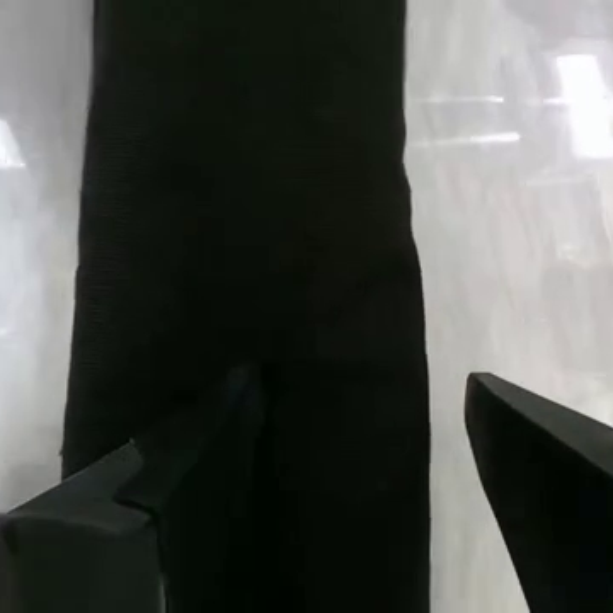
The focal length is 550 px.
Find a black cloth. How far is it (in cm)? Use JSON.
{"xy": [247, 256], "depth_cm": 11.0}
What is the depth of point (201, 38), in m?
0.117
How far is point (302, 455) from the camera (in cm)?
10.6
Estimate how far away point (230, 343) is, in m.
0.107
